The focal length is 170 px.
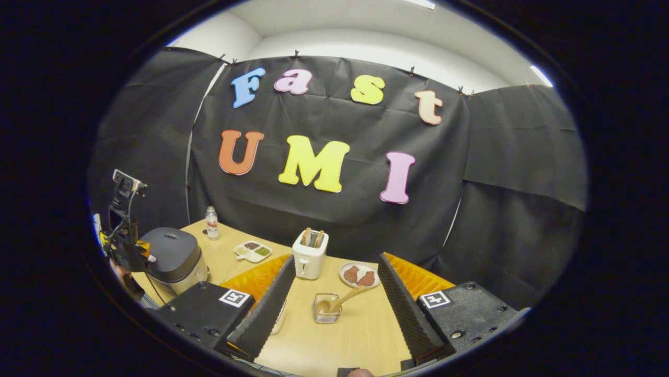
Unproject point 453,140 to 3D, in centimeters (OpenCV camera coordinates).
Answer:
(74.7, -37.7, 84.9)

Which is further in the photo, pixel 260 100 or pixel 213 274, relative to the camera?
pixel 260 100

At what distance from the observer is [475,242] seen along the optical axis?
0.645 metres

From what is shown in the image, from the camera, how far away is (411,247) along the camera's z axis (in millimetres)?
916

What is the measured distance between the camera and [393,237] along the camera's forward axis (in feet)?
3.023

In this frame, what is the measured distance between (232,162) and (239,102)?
0.460 meters

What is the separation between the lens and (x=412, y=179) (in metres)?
0.885

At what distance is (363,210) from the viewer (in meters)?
0.913

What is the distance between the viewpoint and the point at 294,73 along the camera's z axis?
835 mm

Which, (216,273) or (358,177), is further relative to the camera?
(358,177)

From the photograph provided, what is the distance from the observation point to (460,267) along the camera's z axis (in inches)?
26.46

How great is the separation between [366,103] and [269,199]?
868 mm

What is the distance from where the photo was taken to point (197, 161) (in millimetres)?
843

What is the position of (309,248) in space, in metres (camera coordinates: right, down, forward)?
(-0.106, 0.241, 0.594)

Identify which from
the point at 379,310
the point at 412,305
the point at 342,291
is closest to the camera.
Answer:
the point at 412,305

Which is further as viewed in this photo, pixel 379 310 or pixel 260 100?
pixel 260 100

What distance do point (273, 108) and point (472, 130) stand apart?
1.297 m

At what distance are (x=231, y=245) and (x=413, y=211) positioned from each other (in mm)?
1015

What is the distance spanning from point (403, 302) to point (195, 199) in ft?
4.408

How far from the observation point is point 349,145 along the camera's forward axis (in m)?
0.922

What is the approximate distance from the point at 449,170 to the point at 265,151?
1110mm

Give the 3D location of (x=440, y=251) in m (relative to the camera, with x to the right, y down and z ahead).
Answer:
(0.677, 0.446, 0.902)

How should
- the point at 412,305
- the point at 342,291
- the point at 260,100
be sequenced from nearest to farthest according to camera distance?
the point at 412,305 < the point at 342,291 < the point at 260,100
